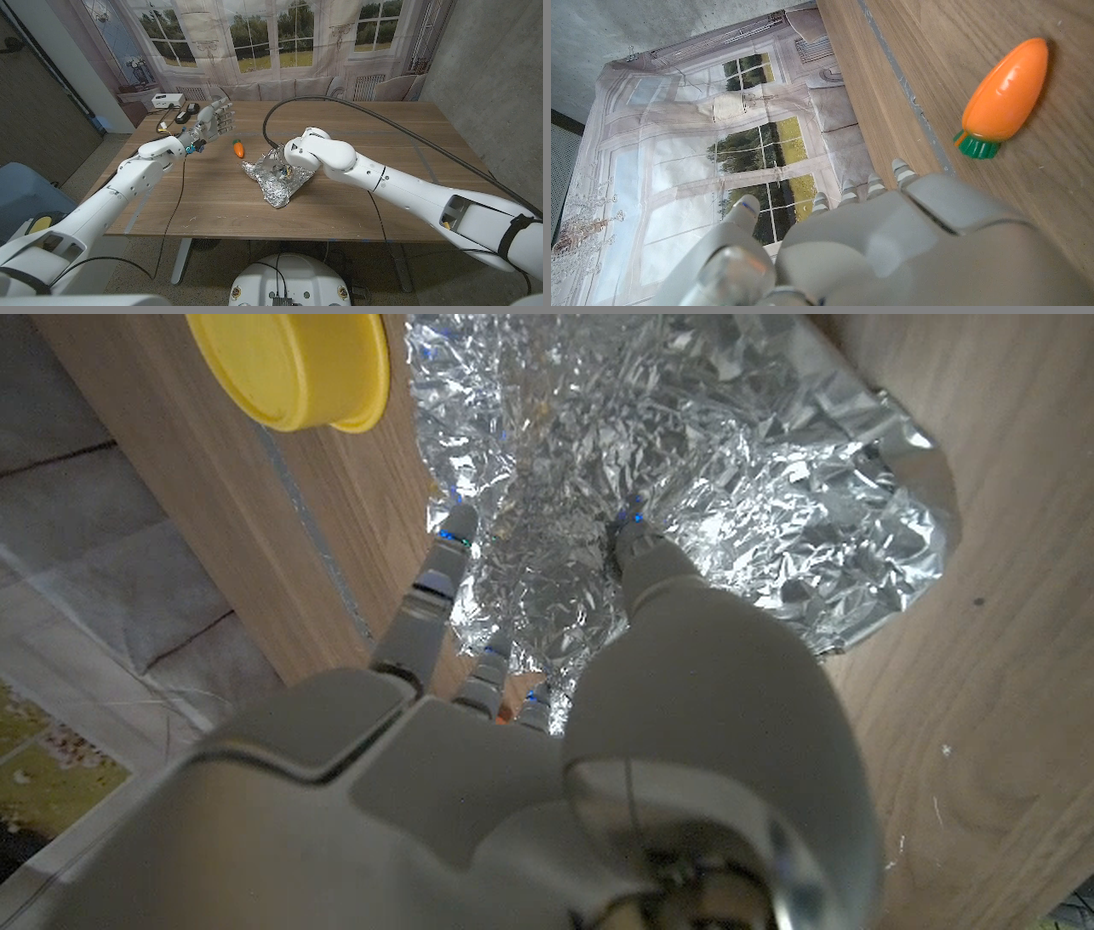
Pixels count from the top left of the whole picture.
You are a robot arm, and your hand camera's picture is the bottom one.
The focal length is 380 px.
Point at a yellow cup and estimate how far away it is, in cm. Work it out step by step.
Position in the image: (291, 369)
Edges: (212, 374), (388, 374)
Apparent span = 388 - 212 = 176 px
Actual span ≈ 8.3 cm
Distance = focal length × actual span / apparent span = 380 × 8.3 / 176 = 17.9 cm
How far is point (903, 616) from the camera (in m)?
0.148
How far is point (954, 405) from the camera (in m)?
0.112
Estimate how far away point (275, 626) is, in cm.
44.2
